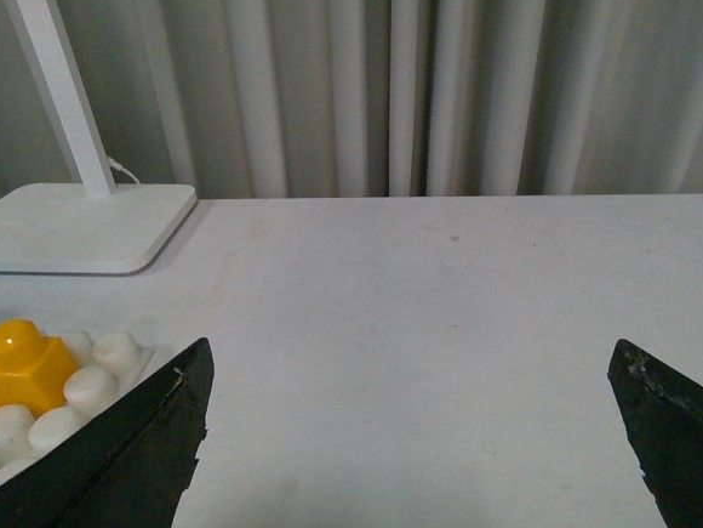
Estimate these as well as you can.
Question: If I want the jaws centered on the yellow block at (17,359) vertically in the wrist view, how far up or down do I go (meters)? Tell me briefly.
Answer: It's 0.11 m down.

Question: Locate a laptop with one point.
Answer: I can't spot any laptop.

